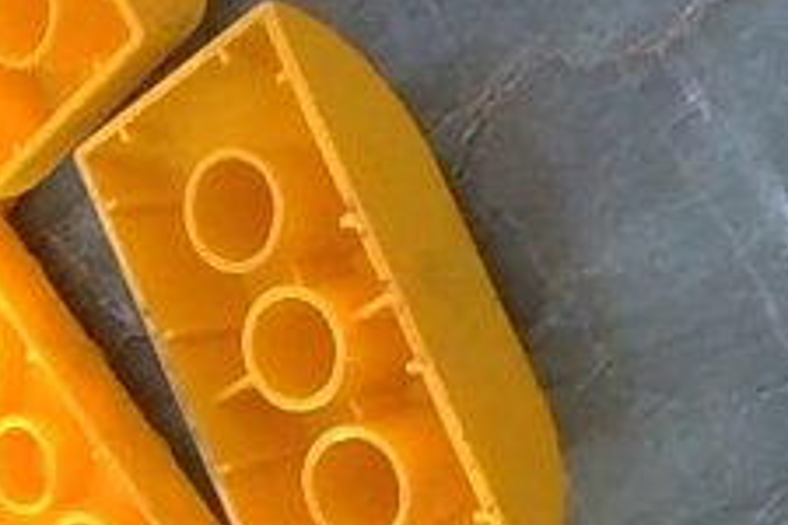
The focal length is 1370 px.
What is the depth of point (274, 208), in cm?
14.1
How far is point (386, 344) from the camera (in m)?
0.142
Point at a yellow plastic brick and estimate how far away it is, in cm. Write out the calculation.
Location: (344, 362)
Edges: (178, 387), (477, 259)
Apparent span = √((477 - 178)² + (387 - 259)²) = 325 px
True span ≈ 3.6 cm
Distance = focal length · true span / apparent span = 1370 · 3.6 / 325 = 15.2 cm
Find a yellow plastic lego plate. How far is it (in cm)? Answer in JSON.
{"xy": [64, 498], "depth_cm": 17.8}
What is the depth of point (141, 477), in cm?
17.0
